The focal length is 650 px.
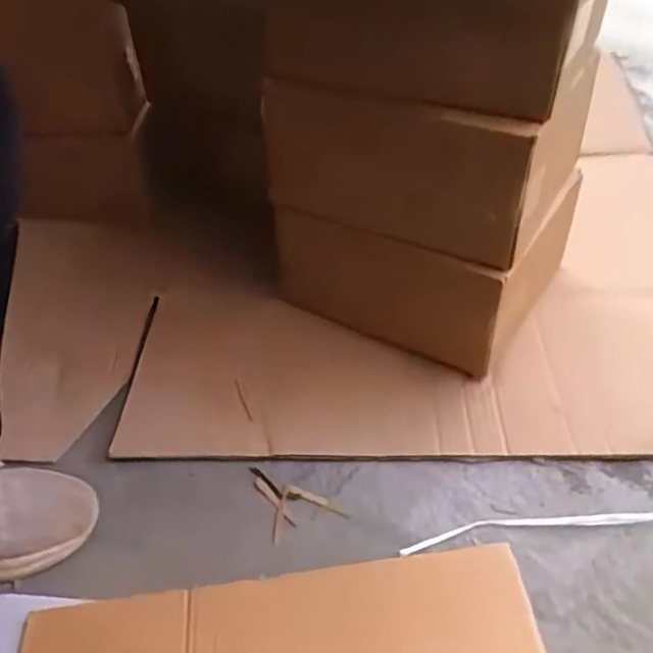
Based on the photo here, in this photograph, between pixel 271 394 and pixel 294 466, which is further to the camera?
pixel 271 394

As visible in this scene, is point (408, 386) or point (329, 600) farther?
point (408, 386)

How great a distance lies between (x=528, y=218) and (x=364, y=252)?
161mm

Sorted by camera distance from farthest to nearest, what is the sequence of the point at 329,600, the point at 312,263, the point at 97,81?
the point at 97,81, the point at 312,263, the point at 329,600

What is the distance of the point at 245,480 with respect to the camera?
60.7 centimetres

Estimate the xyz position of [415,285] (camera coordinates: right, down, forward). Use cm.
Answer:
(8.9, -4.1, 65.3)

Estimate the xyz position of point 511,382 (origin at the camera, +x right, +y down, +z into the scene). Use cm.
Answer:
(19.5, 5.9, 69.0)

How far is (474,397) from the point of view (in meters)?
0.669

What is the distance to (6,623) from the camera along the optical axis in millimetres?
511

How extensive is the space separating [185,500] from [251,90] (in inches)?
16.82

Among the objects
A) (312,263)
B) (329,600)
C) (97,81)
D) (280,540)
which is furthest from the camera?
(97,81)

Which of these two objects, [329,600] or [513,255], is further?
[513,255]

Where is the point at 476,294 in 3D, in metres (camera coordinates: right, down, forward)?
(0.142, -0.030, 0.615)

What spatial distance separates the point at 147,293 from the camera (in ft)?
2.637

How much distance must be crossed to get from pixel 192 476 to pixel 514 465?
30.1 cm

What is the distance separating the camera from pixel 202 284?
808mm

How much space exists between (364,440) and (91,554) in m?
0.303

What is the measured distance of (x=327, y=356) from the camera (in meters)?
0.754

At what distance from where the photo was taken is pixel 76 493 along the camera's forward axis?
57.3cm

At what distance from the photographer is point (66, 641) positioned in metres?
0.493

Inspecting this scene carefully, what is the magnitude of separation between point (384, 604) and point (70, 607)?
24.5 cm

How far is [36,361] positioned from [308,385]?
31.4cm

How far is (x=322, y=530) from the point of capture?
1.873 ft
